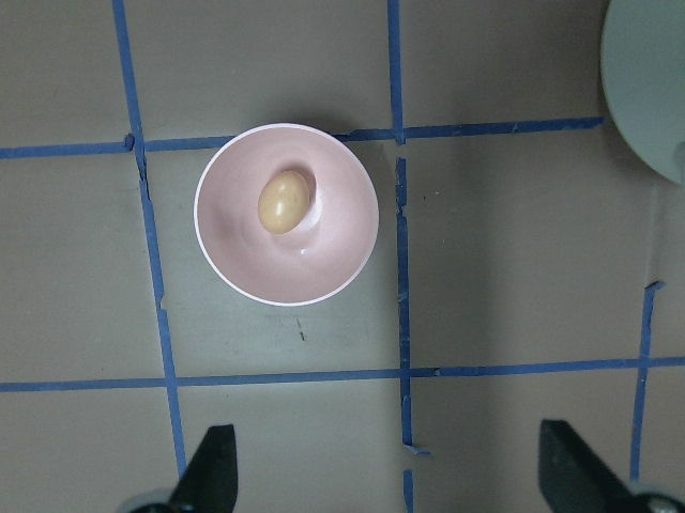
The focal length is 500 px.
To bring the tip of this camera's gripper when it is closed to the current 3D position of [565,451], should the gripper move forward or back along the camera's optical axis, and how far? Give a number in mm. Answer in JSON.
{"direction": "back", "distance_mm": 32}

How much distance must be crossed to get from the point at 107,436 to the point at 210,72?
0.387 m

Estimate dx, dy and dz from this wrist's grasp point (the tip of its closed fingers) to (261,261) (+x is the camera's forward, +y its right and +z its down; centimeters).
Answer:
(29.1, -8.9, -5.5)

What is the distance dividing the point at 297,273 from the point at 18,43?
0.318 meters

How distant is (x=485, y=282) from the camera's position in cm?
48.0

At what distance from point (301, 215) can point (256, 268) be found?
0.204 feet

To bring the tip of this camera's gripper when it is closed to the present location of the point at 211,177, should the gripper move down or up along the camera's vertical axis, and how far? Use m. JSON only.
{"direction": "up", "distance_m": 0.122}

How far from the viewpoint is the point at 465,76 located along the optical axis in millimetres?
437

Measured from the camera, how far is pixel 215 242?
1.372 feet

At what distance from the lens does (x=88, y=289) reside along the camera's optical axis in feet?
1.596

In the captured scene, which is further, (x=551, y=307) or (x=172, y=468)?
(x=172, y=468)

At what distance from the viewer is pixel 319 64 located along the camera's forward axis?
437 mm

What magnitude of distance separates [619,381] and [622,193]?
19.1cm

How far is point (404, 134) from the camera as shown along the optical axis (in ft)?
1.476

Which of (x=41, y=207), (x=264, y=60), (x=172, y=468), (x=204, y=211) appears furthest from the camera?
(x=172, y=468)

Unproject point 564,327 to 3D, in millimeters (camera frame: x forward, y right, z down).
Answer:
(490, 216, 68)

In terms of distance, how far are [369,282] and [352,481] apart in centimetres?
22.3

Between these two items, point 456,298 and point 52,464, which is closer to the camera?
point 456,298

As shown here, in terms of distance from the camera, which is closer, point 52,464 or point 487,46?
point 487,46

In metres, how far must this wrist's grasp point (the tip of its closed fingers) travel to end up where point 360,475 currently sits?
0.410

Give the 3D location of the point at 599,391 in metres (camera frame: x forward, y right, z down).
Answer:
(0.506, 0.260, 0.136)

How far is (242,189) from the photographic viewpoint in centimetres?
44.4

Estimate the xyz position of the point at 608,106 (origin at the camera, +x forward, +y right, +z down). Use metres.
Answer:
(0.415, 0.220, -0.128)

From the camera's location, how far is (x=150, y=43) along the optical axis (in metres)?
0.433

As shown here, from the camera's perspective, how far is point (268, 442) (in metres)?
0.524

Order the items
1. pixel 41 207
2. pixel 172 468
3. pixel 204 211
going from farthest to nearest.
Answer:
pixel 172 468 > pixel 41 207 > pixel 204 211

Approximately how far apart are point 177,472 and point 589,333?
0.452m
